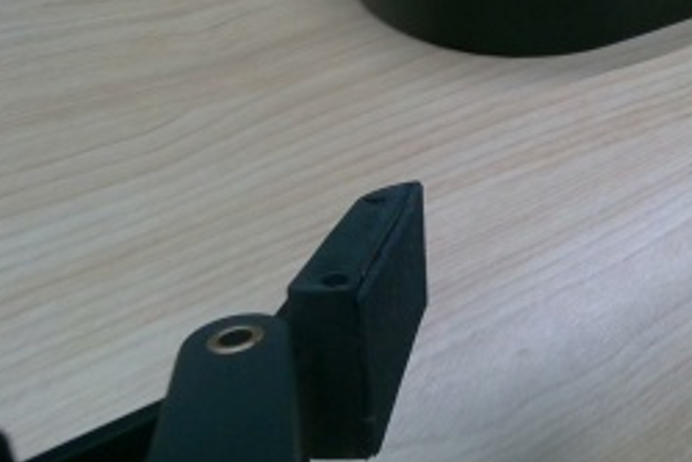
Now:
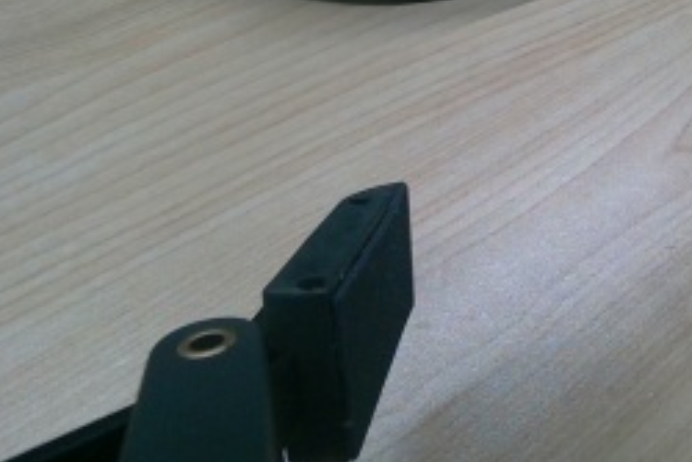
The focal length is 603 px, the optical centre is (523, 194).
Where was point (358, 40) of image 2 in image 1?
[479, 88]
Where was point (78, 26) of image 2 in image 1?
[246, 57]
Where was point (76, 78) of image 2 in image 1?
[243, 103]
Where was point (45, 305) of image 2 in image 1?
[215, 296]
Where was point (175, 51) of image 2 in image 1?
[324, 85]
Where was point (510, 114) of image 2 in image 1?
[612, 169]
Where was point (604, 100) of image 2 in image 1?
out of view
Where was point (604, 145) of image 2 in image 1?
out of view
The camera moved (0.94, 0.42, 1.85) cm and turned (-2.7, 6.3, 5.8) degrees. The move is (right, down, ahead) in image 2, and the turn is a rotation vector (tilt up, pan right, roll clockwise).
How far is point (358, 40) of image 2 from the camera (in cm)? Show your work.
Same point in image 1: (479, 88)
Lens distortion: small
Without the rotation = (479, 88) rotated by (2.7, -6.3, -5.8) degrees = (399, 65)
Shift in x = 399 - 358 = 41 px
Pixels from centre = 399 - 523 = -124 px
Depth = (focal length * move right - pixels from centre * move ahead) / shift = (603 * 0.94 - (-124) * 1.85) / 41 = (566.82 - (-229.4)) / 41 = 796.22 / 41 = 19.4 cm
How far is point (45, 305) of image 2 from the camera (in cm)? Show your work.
Same point in image 1: (215, 296)
Lens distortion: small
Without the rotation = (215, 296) rotated by (2.7, -6.3, -5.8) degrees = (141, 308)
Shift in x = 141 - 45 = 96 px
Pixels from centre = 141 - 523 = -382 px
Depth = (focal length * move right - pixels from centre * move ahead) / shift = (603 * 0.94 - (-382) * 1.85) / 96 = (566.82 - (-706.7)) / 96 = 1273.52 / 96 = 13.3 cm
